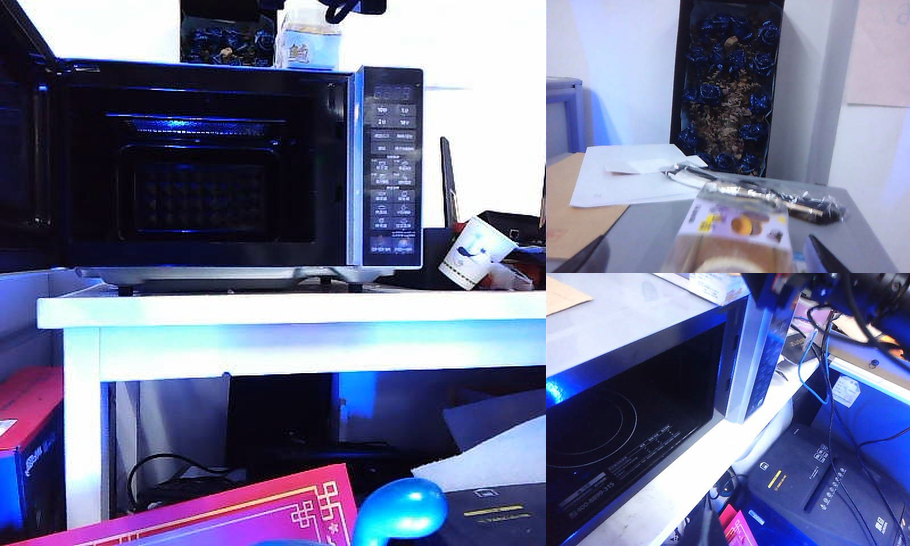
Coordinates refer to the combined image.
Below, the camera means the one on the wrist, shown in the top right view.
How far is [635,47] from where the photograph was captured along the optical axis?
0.661m

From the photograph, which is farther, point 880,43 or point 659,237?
point 880,43

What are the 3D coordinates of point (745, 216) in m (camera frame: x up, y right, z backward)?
(-0.049, 0.008, -0.157)

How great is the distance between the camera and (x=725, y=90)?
0.565 metres

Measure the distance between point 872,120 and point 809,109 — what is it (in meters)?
0.203

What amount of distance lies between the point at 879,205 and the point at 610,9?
2.455ft

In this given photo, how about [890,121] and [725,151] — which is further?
[725,151]

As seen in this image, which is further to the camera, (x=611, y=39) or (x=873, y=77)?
(x=611, y=39)

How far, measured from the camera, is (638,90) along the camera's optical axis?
68.5 centimetres

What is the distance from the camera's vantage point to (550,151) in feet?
1.974

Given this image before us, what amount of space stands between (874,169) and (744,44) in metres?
0.357

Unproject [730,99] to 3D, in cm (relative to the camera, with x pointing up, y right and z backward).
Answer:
(7.8, -0.2, -56.3)

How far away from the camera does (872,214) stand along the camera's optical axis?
492 mm

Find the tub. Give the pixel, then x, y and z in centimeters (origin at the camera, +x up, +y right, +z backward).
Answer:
(734, 239), at (-5.7, 0.1, -14.3)

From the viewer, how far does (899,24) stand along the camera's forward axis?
41.4 cm

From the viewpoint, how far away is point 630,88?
687 millimetres

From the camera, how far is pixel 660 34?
2.124ft

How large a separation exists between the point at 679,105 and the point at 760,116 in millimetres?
176
